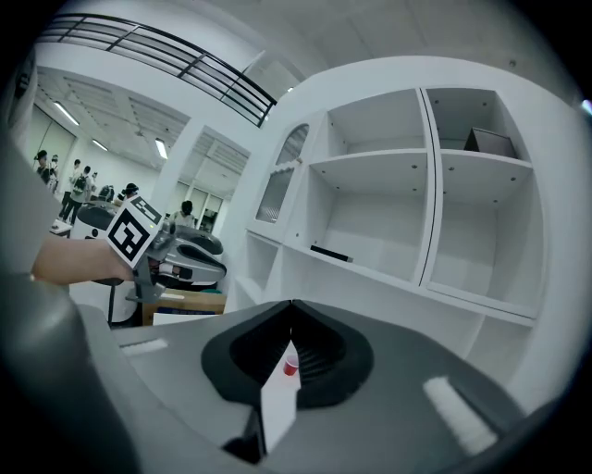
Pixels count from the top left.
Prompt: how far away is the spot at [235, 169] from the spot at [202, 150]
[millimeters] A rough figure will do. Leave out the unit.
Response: 856

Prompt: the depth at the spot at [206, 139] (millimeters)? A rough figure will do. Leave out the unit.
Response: 1913

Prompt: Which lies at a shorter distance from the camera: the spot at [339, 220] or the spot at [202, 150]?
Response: spot at [339, 220]

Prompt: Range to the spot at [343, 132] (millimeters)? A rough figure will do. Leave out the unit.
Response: 631

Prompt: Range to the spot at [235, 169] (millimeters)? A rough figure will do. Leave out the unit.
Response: 2982

